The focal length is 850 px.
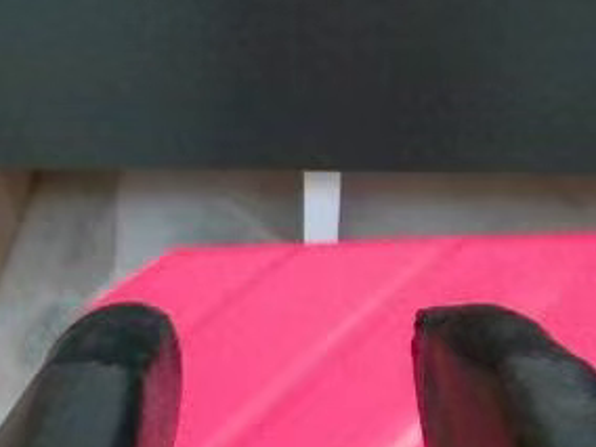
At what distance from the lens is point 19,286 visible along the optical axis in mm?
938

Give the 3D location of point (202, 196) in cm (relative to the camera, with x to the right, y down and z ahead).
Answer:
(-12.2, -3.2, 107.8)

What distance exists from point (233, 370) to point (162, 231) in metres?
0.74

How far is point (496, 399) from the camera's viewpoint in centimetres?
7.2

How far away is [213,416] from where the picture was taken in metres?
0.28

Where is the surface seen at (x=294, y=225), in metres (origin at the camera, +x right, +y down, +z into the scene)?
(-0.006, 0.005, 1.040)

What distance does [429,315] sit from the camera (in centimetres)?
9.8

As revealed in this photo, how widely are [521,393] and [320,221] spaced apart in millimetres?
783

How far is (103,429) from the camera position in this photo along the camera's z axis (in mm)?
65

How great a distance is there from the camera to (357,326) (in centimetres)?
31.9

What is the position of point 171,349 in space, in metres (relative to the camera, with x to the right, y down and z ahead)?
(-0.013, 0.013, 0.087)

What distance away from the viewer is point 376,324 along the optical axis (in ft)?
1.05

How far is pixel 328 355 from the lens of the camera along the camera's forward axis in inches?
12.09

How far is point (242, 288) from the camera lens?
333mm

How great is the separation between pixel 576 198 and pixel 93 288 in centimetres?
58.0
